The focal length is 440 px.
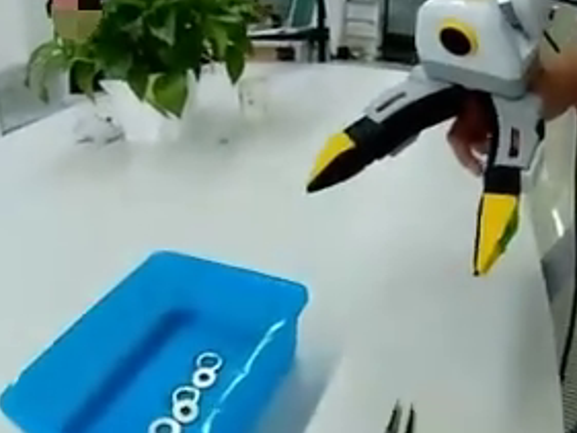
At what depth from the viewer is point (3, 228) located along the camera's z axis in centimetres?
48.3

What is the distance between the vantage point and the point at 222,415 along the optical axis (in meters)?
0.191

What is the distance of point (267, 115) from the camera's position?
901 millimetres

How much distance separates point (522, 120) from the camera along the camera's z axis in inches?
10.06

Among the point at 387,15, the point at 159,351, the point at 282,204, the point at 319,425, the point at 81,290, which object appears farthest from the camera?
the point at 387,15

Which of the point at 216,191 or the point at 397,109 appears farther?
the point at 216,191

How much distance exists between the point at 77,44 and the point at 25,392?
61.1cm

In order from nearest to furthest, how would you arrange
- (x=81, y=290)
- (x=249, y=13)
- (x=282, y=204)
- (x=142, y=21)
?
(x=81, y=290) → (x=282, y=204) → (x=142, y=21) → (x=249, y=13)

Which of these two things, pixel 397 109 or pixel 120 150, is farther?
pixel 120 150

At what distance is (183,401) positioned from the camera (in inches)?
9.71

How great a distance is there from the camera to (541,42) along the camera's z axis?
23.4 centimetres

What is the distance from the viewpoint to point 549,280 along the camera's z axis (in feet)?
1.325

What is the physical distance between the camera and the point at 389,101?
310 millimetres

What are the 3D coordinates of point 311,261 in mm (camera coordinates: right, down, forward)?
(21, 41, 397)

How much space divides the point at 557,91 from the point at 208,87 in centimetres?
108.8

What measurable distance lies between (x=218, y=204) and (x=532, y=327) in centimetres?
36.0

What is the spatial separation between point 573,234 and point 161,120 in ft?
2.116

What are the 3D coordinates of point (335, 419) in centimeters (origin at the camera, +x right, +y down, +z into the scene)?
(2.9, 12.1, 23.9)

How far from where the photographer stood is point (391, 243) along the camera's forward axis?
0.429 metres

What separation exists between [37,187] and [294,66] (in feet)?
4.216

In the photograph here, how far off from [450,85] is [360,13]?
6148mm

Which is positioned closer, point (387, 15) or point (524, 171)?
point (524, 171)

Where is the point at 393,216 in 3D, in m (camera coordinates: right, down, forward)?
(0.117, -0.002, 0.482)
